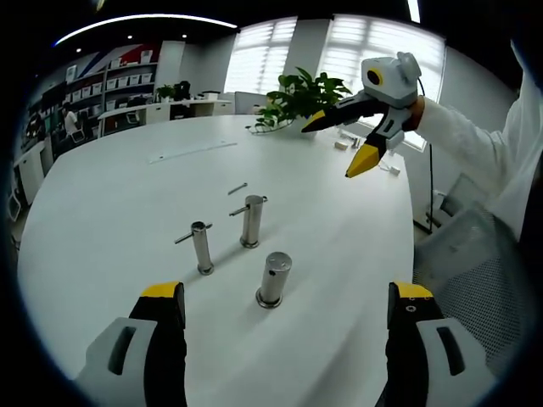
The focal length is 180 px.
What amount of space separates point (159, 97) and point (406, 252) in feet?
12.078

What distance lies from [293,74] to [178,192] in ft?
9.671

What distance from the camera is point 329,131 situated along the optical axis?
51.32 inches

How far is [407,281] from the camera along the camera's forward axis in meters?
0.209

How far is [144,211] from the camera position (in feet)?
0.714

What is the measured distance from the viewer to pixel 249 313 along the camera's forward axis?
147 mm

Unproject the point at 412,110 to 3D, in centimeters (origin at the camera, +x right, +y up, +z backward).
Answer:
(18.6, 13.8, -18.0)

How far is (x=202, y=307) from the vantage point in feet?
0.455

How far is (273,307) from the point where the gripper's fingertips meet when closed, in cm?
5.9

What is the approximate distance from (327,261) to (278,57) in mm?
3560

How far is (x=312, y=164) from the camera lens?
0.525 meters

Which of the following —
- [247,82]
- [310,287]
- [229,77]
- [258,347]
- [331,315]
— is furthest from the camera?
[229,77]

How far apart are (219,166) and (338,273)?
33.1cm

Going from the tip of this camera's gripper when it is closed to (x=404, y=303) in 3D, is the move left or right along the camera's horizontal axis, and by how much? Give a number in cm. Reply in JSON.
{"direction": "right", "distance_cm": 6.2}

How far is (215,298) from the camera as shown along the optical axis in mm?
150

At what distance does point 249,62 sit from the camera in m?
2.818

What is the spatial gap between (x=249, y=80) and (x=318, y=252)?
387.3 cm

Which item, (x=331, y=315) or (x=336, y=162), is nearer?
(x=331, y=315)

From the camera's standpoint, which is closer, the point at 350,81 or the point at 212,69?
the point at 350,81

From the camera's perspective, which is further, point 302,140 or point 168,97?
point 168,97

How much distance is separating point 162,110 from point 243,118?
6.547 ft

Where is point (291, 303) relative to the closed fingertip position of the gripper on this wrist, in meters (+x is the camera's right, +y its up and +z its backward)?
(0.005, -0.042, -0.049)

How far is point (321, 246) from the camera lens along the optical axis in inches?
9.63

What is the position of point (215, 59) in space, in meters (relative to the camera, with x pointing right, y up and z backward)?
(-1.757, 3.827, -3.256)

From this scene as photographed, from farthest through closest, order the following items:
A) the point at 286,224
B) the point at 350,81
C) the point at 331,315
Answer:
the point at 350,81, the point at 286,224, the point at 331,315

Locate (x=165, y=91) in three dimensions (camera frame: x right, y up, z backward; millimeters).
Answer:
(-2034, 1983, -2129)

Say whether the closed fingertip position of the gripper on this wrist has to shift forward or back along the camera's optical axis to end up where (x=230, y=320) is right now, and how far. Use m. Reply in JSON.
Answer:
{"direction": "forward", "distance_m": 0.020}
